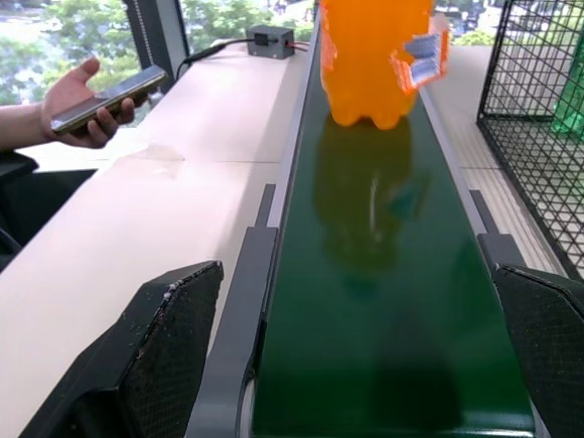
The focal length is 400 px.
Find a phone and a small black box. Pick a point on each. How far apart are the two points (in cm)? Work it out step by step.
Phone: pixel (110, 100), depth ≈ 52.3 cm
Small black box: pixel (270, 39), depth ≈ 56.0 cm
Offset in the image plane ≈ 23.0 cm
Depth offset = 56.0 − 52.3 = 3.7 cm
Straight-line distance = √(offset in the image plane² + depth offset²) = √(23.0² + 3.7²) = 23.3 cm
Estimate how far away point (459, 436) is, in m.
0.107
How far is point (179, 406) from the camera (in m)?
0.073
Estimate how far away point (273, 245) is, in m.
0.164
